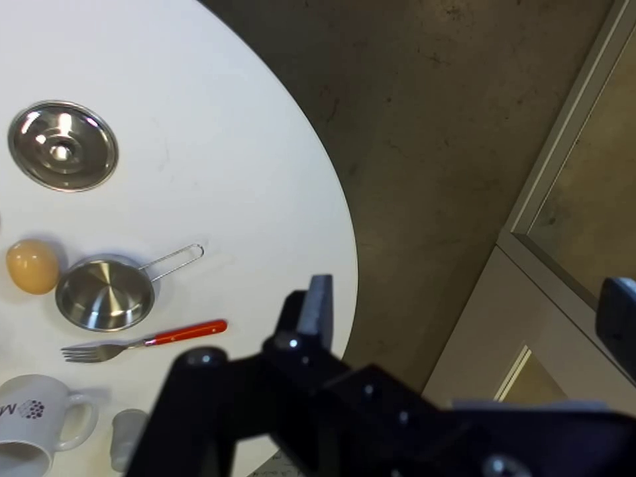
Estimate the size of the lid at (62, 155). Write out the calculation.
Real size ≈ 8.7 cm
Opposite edges: (62, 101), (62, 191)
Size in pixels = 191 − 101 = 90 px
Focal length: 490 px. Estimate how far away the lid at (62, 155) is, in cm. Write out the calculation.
Depth = focal length × real size ÷ size in pixels = 490 × 8.7 ÷ 90 = 47.4 cm
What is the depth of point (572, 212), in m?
1.482
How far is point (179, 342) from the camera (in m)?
0.603
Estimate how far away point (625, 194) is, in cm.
150.2
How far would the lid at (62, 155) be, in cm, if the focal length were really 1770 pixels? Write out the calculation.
Depth = focal length × real size ÷ size in pixels = 1770 × 8.7 ÷ 90 = 171.1 cm
